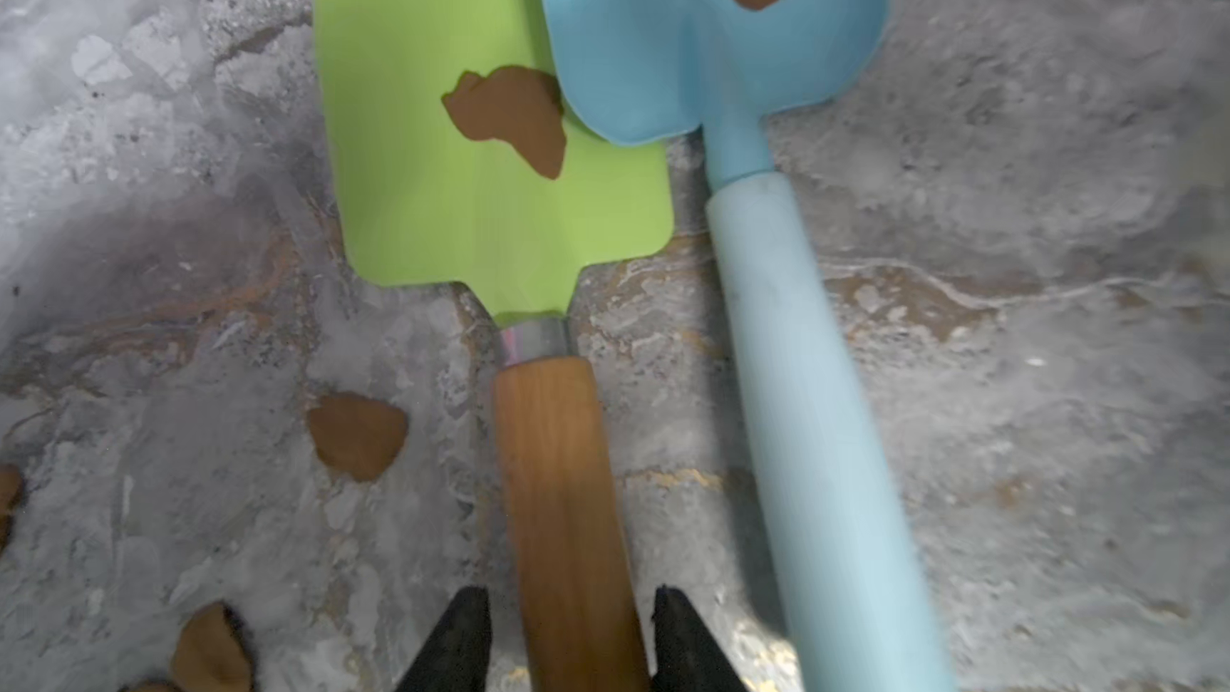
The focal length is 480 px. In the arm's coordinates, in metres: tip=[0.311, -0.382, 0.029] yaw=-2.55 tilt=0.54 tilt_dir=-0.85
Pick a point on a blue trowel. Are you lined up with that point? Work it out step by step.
Blue trowel: pixel (804, 426)
Spot straight below the gripper: (576, 619)
Offset right in the image ≈ 0.043 m
Offset up in the image ≈ 0.036 m
Image right, in the arm's axes = (cos(yaw), sin(yaw)) = (cos(-2.55), sin(-2.55)) = (-0.830, -0.558)
Image up, in the arm's axes = (-sin(yaw), cos(yaw)) = (0.558, -0.830)
Move = offset right × image right + offset up × image up = 0.043 × (-0.830, -0.558) + 0.036 × (0.558, -0.830) = (-0.016, -0.054) m
Goal = tip + move = (0.311, -0.382) + (-0.016, -0.054) = (0.295, -0.436) m
Length of the move = √((-0.016)² + (-0.054)²) = 0.056 m
Lined up (within 0.02 m)? 0.056 ≥ 0.02, so no
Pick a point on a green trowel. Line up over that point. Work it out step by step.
Green trowel: pixel (449, 225)
Spot straight below the gripper: (576, 619)
Offset right in the image ≈ -0.027 m
Offset up in the image ≈ 0.077 m
Image right, in the arm's axes = (cos(yaw), sin(yaw)) = (cos(-2.55), sin(-2.55)) = (-0.830, -0.558)
Image up, in the arm's axes = (-sin(yaw), cos(yaw)) = (0.558, -0.830)
Move = offset right × image right + offset up × image up = -0.027 × (-0.830, -0.558) + 0.077 × (0.558, -0.830) = (0.065, -0.049) m
Goal = tip + move = (0.311, -0.382) + (0.065, -0.049) = (0.376, -0.431) m
Length of the move = √(0.065² + (-0.049)²) = 0.081 m
Lined up before the move (within 0.02 m)? 0.081 ≥ 0.02, so no
